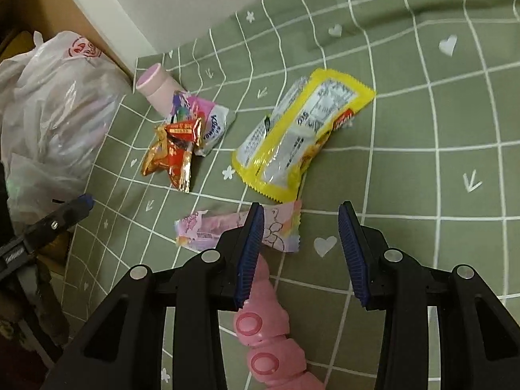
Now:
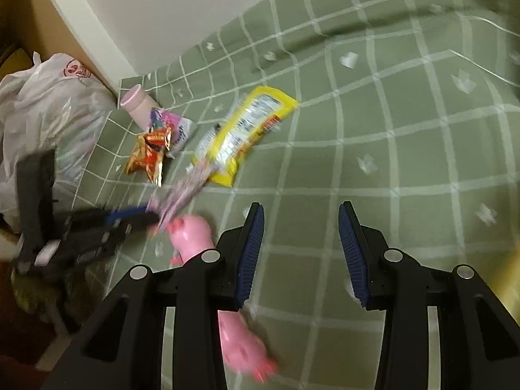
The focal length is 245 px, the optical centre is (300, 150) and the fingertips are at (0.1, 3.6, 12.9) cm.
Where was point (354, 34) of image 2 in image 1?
[448, 14]
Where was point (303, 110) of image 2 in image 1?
[381, 103]
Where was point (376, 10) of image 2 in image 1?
out of view
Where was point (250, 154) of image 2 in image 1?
[317, 160]
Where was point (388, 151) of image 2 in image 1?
[497, 167]
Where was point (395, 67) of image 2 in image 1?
[507, 62]
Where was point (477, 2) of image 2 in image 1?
out of view
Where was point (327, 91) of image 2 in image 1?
[419, 83]
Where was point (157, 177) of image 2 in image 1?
[184, 183]
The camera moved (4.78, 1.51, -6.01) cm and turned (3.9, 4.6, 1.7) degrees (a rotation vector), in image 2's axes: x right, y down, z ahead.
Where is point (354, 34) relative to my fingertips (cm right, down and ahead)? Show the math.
Match in image 1: (448, 14)
Lens distortion: too large to triangulate
Estimated depth: about 21.7 cm
Right of the camera: about 5.3 cm
Down from the camera: about -11.3 cm
From the fingertips = (right, down, depth) - fingertips = (5.3, -11.3, 21.7) - (0.1, 3.6, 12.9) = (5.2, -14.9, 8.8) cm
Between the fingers? no
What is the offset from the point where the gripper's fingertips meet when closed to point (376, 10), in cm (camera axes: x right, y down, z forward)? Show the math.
Match in image 1: out of view, so can't triangulate
Estimated depth: about 19.1 cm
Right of the camera: about 7.0 cm
Down from the camera: about -12.8 cm
From the fingertips = (right, down, depth) - fingertips = (7.0, -12.8, 19.1) - (0.1, 3.6, 12.9) = (6.9, -16.4, 6.2) cm
Between the fingers? no
